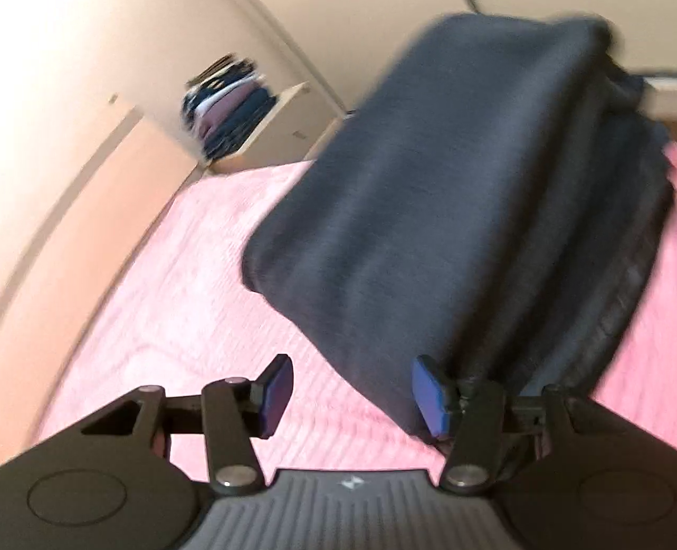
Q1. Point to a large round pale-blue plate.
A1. Large round pale-blue plate not visible.

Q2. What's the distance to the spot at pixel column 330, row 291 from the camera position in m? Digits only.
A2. 0.268

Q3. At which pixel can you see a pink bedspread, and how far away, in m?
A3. column 175, row 312, 0.820 m

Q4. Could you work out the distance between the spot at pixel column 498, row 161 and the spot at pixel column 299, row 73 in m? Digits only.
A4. 1.806

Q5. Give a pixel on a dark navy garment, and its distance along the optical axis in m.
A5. column 455, row 195, 0.227 m

